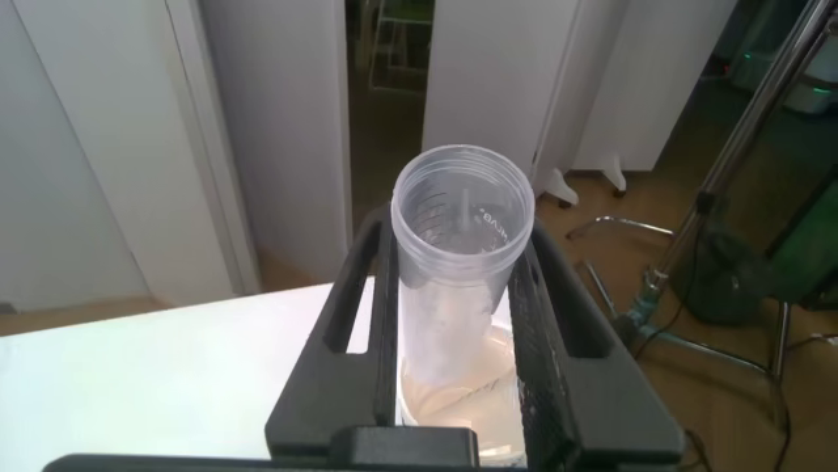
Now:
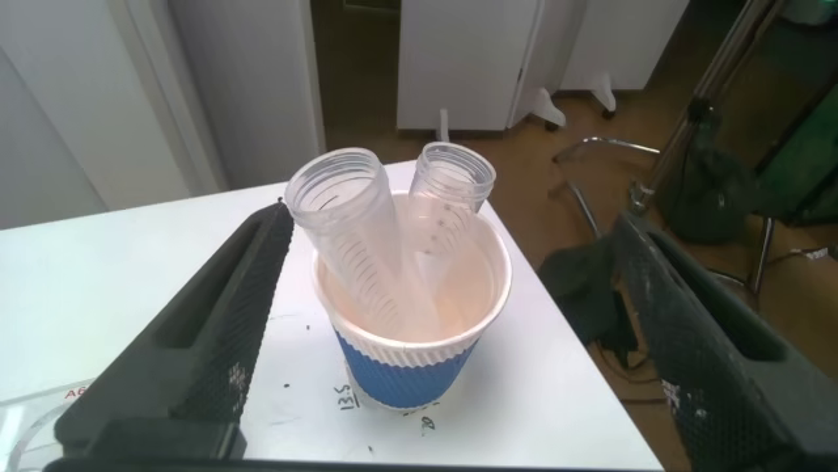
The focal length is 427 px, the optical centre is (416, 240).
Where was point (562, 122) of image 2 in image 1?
[575, 200]
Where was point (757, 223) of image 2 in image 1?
[773, 306]
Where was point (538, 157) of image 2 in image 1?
[553, 234]
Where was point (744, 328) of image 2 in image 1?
on the gripper
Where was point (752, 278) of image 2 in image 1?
[773, 364]
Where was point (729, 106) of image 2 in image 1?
[737, 188]
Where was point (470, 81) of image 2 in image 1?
hidden
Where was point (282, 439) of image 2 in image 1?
out of view
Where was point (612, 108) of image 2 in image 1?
[622, 187]
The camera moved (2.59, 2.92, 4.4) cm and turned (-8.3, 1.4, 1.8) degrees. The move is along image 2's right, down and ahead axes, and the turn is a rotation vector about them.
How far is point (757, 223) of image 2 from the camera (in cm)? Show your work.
Match in image 1: (773, 306)
Lens distortion: small
Without the rotation = (773, 306) rotated by (8.3, -1.4, -1.8) degrees = (753, 232)
Disparity in y = 232 - 223 = 9 px, too small to triangulate
Depth by eye ≈ 136.9 cm
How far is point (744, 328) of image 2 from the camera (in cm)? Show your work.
Match in image 1: it moves with the camera, so can't triangulate
Depth by eye ≈ 8.3 cm
